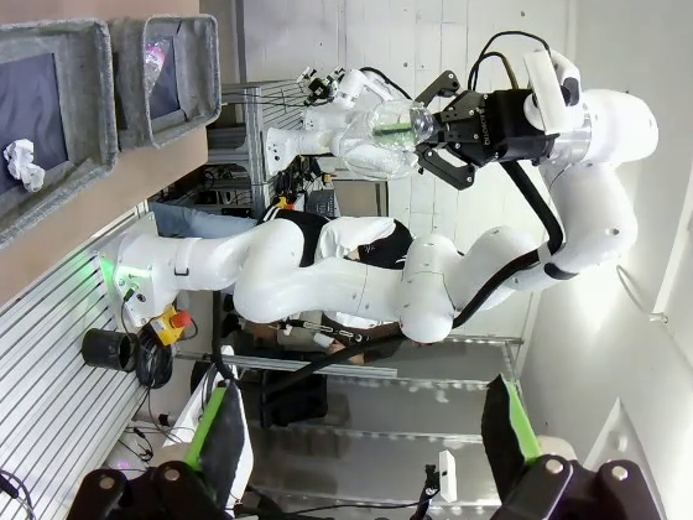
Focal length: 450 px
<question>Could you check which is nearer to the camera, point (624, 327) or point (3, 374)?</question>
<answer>Point (3, 374), I think.</answer>
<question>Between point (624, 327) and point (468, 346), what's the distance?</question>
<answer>Just about 2.17 metres.</answer>
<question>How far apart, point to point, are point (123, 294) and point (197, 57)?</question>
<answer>The distance is about 0.53 metres.</answer>
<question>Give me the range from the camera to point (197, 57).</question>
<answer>That's 0.84 metres.</answer>
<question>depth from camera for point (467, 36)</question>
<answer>It's 3.01 metres away.</answer>
